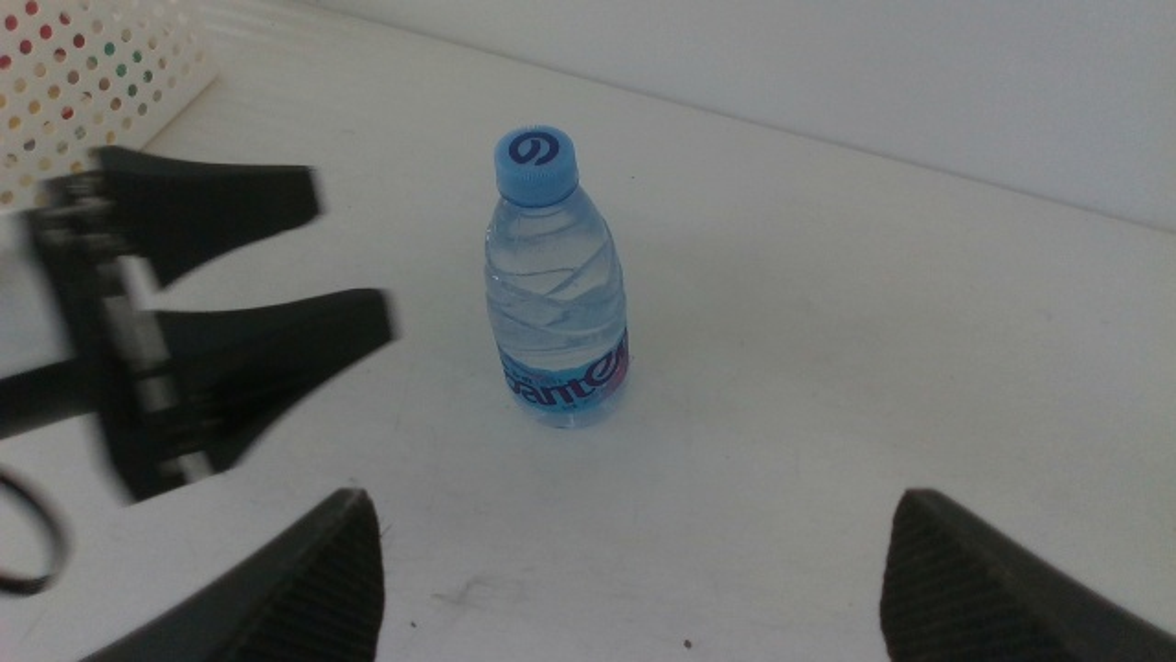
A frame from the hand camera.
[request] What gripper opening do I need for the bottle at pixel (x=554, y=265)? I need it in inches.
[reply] About 2.3 in.
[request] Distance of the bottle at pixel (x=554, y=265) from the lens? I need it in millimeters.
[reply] About 335 mm.
